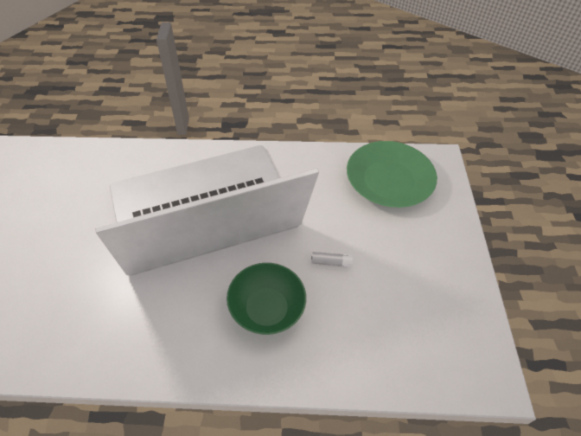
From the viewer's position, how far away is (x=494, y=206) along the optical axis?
7.022 ft

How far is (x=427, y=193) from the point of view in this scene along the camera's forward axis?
92.4 centimetres

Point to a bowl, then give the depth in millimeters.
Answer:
(266,298), 798 millimeters

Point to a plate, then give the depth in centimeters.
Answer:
(392, 174), 97.5 centimeters

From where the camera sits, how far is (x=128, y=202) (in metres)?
0.902

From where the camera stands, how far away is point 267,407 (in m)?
0.698

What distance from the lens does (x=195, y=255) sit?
842 millimetres

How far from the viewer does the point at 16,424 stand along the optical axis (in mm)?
1525

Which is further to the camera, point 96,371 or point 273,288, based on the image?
point 273,288

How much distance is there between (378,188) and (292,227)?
0.653 feet

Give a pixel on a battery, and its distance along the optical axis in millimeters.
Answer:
(332, 259), 831 millimeters

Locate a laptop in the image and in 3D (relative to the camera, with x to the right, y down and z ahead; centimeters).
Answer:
(203, 216), at (-13.1, -0.2, 70.1)

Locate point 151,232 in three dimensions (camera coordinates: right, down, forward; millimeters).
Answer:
(-205, 21, 687)

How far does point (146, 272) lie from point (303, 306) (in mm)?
289

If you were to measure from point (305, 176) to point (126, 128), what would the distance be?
1.935 meters

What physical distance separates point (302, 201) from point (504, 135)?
6.467 feet

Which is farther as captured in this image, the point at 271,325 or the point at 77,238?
the point at 77,238

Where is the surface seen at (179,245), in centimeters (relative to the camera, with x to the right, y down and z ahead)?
(-18.4, 4.5, 76.9)

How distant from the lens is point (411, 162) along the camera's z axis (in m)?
0.987

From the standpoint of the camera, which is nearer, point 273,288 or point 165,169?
point 273,288

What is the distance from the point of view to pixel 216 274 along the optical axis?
2.714 feet
